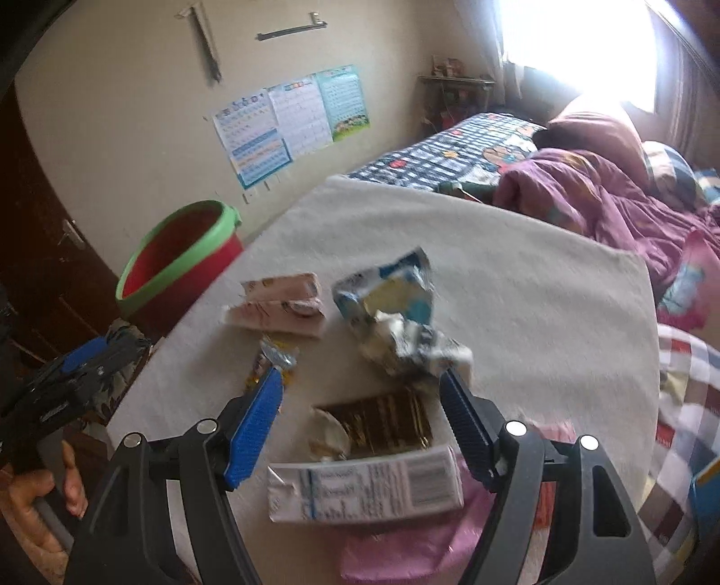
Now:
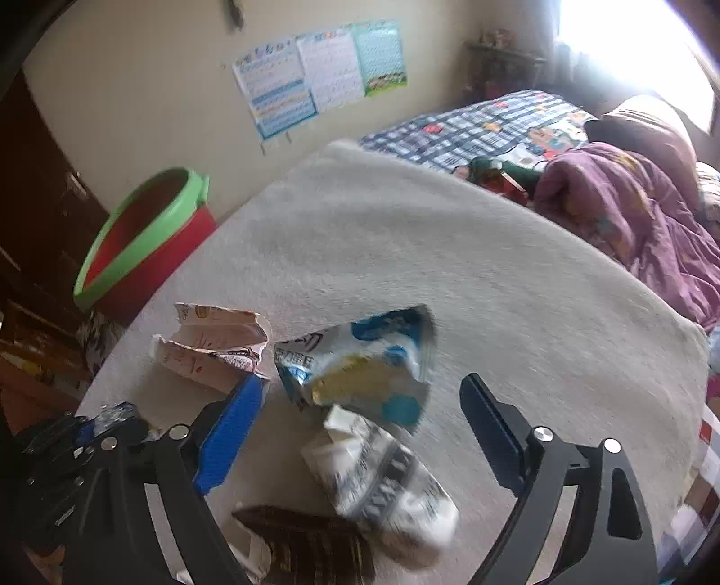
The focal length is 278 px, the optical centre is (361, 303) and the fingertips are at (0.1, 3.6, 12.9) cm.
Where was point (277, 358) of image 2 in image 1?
[335, 293]
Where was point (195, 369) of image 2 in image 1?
[263, 322]
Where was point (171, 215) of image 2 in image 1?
[218, 231]
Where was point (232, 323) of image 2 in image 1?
[293, 284]
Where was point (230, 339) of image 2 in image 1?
[291, 297]
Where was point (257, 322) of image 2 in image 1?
[313, 280]
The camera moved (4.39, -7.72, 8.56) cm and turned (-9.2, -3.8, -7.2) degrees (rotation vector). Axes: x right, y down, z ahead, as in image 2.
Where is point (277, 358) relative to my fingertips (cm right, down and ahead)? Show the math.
Same point in image 1: (335, 293)
Lens distortion: small
Corrected for the turn = (335, 293) rotated by (9.2, 3.8, 7.2) degrees = (357, 246)
Parallax in y = 246 − 358 = -112 px
Pixels from centre = 246 − 303 = -57 px
Depth = (focal length × move down − pixels from centre × move ahead) ÷ parallax = (278 × (-7.72) − (-57) × 8.56) ÷ (-112) = (-2146.16 − (-487.92)) ÷ (-112) = -1658.24 ÷ (-112) = 14.8 cm
Right of the camera ≈ -4.7 cm
Down from the camera ≈ 3.1 cm
From the fingertips = (right, down, depth) − fingertips = (-4.7, 3.1, 14.8) − (0.1, 3.6, 12.9) = (-4.8, -0.5, 1.9) cm
Between the fingers? no
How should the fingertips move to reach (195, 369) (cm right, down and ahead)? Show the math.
Same point in image 1: (263, 322)
Lens distortion: too large to triangulate
Estimated depth ≈ 16.4 cm
Right of the camera ≈ -11.5 cm
Down from the camera ≈ 4.6 cm
From the fingertips = (right, down, depth) − fingertips = (-11.5, 4.6, 16.4) − (0.1, 3.6, 12.9) = (-11.6, 1.0, 3.5) cm
Between the fingers? no
